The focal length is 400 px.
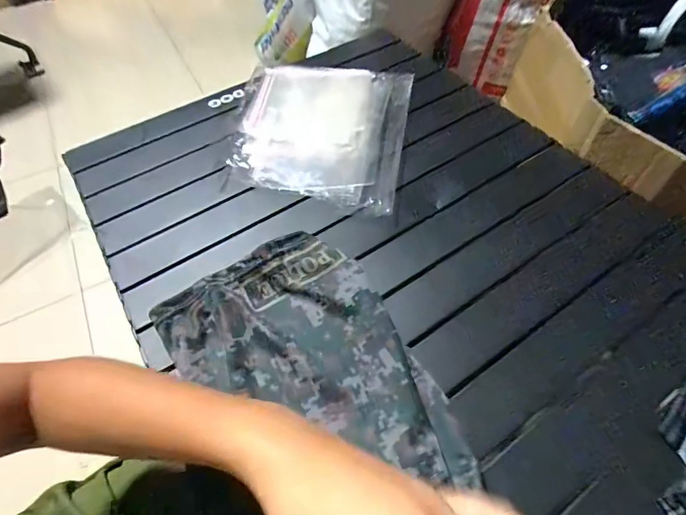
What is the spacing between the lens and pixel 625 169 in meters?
0.518

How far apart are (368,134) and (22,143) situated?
4.232 feet

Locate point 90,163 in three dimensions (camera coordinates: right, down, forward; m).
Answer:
(-0.356, -0.133, 0.563)

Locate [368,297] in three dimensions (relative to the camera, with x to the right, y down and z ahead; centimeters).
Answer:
(2.7, 4.3, 41.9)

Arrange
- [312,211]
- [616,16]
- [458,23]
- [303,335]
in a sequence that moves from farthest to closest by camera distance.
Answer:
[458,23] → [616,16] → [312,211] → [303,335]

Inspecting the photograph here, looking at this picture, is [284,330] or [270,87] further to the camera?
[270,87]

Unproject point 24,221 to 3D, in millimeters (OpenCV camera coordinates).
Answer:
(-920, -102, 1158)

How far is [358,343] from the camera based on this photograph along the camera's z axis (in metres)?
0.402

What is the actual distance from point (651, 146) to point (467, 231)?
0.821 ft

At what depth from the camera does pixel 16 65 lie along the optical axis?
4.787ft

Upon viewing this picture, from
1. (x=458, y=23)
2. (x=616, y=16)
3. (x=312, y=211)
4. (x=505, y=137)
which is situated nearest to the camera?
(x=312, y=211)

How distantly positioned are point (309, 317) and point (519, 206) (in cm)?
30.5

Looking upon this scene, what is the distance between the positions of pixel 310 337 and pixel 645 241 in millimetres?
397

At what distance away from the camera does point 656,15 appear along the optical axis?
66.6 cm

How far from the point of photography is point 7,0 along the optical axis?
68.26 inches

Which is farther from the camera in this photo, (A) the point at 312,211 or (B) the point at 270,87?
(B) the point at 270,87

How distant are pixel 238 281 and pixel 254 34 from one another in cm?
223.4

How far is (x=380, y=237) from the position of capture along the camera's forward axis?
1.577 feet

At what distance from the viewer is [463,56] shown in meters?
0.882

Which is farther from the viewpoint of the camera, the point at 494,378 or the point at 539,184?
the point at 539,184

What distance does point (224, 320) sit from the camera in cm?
41.4

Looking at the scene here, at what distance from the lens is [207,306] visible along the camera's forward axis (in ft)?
1.388

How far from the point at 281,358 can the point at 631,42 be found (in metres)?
0.784
